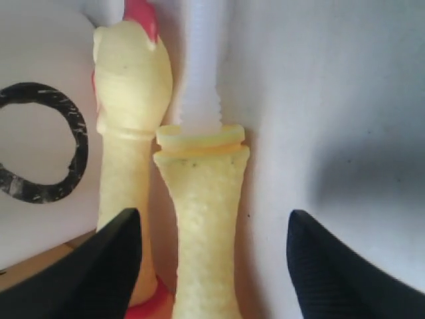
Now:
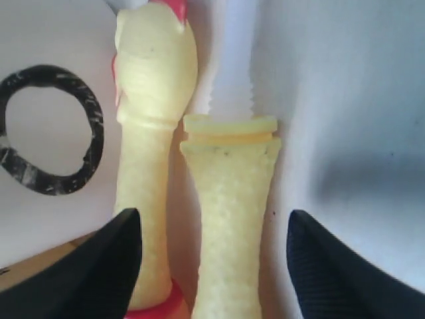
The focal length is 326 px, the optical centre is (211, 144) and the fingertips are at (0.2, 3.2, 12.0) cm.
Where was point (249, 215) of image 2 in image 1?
[221, 220]
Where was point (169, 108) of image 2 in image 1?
[145, 120]
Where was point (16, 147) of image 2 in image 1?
[1, 161]
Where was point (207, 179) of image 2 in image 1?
[179, 187]
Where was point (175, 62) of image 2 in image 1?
[148, 77]
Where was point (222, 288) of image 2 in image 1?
[198, 287]
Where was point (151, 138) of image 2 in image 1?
[130, 148]
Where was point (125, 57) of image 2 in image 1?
[102, 74]
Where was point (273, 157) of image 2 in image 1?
[241, 165]
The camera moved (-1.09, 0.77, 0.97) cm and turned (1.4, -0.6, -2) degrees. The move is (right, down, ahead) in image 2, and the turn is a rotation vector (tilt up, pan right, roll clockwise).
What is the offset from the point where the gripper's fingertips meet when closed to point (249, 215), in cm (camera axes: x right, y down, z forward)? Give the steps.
Match in image 1: (221, 220)
Lens distortion: small
With the camera's turn undone = (221, 220) rotated by (-1.4, 0.6, 2) degrees = (222, 229)
Shift in x = 222 - 249 = -27 px
Pixels from centre = 222 - 211 = 11 px
Depth = (focal length * move right - pixels from centre * move ahead) / shift = (326 * (-1.09) - 11 * 0.97) / (-27) = (-355.34 - 10.67) / (-27) = -366.01 / (-27) = 13.6 cm
Right of the camera = (x - centre x) * depth / focal length = (249 - 211) * 13.6 / 326 = 1.6 cm
Down from the camera = (y - centre y) * depth / focal length = (215 - 144) * 13.6 / 326 = 3.0 cm
From the fingertips = (right, down, depth) - fingertips = (1.6, 3.0, 13.6) - (0.2, 3.2, 12.0) = (1.4, -0.2, 1.6) cm
If I closed now, would that point be between the fingertips? no
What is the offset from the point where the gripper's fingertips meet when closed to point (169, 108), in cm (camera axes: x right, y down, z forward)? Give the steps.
Match in image 1: (145, 120)
Lens distortion: small
With the camera's turn undone = (145, 120) rotated by (-1.4, 0.6, 2) degrees = (149, 126)
Shift in x = 149 - 169 = -20 px
Pixels from centre = 149 - 211 = -62 px
Depth = (focal length * move right - pixels from centre * move ahead) / shift = (326 * (-1.09) - (-62) * 0.97) / (-20) = (-355.34 - (-60.14)) / (-20) = -295.2 / (-20) = 14.8 cm
Right of the camera = (x - centre x) * depth / focal length = (169 - 211) * 14.8 / 326 = -1.9 cm
Down from the camera = (y - centre y) * depth / focal length = (108 - 144) * 14.8 / 326 = -1.6 cm
From the fingertips = (right, down, depth) - fingertips = (-1.9, -1.6, 14.8) - (0.2, 3.2, 12.0) = (-2.1, -4.8, 2.8) cm
If I closed now, would that point be between the fingertips? no
